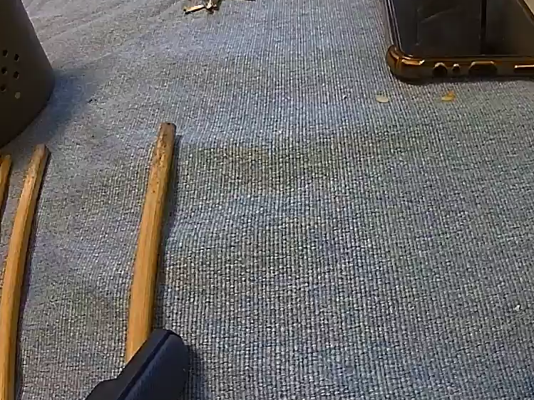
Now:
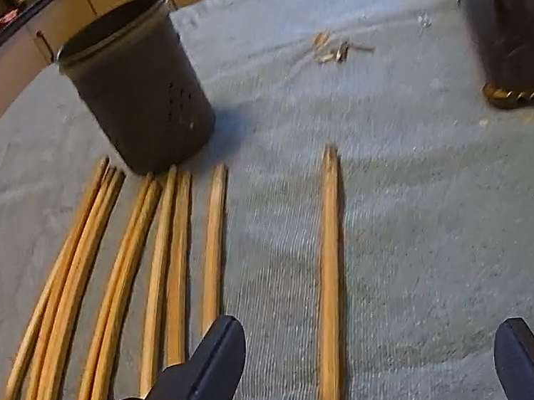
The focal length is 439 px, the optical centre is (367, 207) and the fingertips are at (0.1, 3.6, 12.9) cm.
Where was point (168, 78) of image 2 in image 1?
out of view
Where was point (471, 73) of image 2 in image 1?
[374, 32]
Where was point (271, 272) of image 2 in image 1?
[74, 314]
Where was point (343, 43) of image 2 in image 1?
out of view
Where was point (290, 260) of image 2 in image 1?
[97, 296]
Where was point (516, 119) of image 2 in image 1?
[429, 97]
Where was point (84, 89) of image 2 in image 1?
out of view
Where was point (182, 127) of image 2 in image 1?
[6, 98]
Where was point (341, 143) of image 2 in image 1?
[186, 120]
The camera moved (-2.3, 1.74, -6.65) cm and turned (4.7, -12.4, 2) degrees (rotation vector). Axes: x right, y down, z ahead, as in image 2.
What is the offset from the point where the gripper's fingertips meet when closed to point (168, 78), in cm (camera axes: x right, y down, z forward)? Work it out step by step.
In image 1: out of view, so can't triangulate
Estimated depth: about 24.1 cm
Right of the camera: about -12.2 cm
Down from the camera: about -7.9 cm
Offset = (right, down, depth) - fingertips = (-12.2, -7.9, 24.1) - (0.1, 3.6, 12.9) = (-12.3, -11.5, 11.2) cm
Between the fingers? no
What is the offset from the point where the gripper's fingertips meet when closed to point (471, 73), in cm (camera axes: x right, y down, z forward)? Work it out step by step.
In image 1: (374, 32)
Lens distortion: small
Without the rotation = (374, 32) rotated by (-4.7, 12.4, -2) degrees = (464, 67)
Shift in x = 464 - 471 = -7 px, too small to triangulate
Estimated depth: about 27.3 cm
Right of the camera: about 6.8 cm
Down from the camera: about -8.8 cm
Offset = (right, down, depth) - fingertips = (6.8, -8.8, 27.3) - (0.1, 3.6, 12.9) = (6.7, -12.4, 14.4) cm
Between the fingers? no
